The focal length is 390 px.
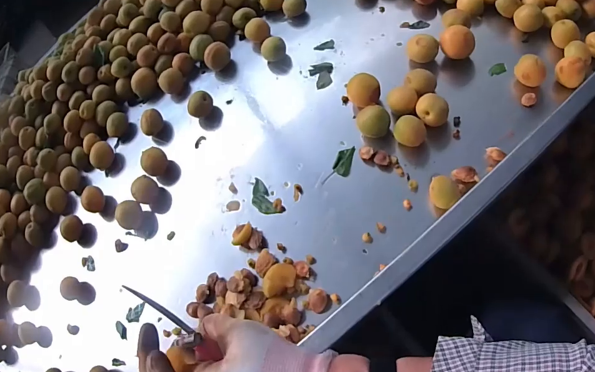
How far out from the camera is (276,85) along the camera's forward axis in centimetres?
60.3

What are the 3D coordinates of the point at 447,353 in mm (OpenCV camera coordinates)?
(111, 130, 259)

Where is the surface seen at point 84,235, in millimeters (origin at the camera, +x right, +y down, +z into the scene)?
(-382, 76, 600)

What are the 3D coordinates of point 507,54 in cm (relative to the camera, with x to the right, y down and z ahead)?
(32.2, -22.0, 52.5)

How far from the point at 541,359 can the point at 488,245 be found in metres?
0.345

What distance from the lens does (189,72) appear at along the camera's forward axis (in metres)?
0.680

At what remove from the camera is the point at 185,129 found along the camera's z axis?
632mm

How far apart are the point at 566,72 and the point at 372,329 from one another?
0.473 metres

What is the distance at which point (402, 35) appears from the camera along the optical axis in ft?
1.916

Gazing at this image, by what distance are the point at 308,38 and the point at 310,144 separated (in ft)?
0.711

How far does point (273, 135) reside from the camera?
0.559 metres

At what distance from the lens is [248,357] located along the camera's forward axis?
273mm

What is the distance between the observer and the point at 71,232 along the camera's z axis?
59.0 centimetres

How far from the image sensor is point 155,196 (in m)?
0.582

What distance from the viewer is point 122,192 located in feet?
2.102
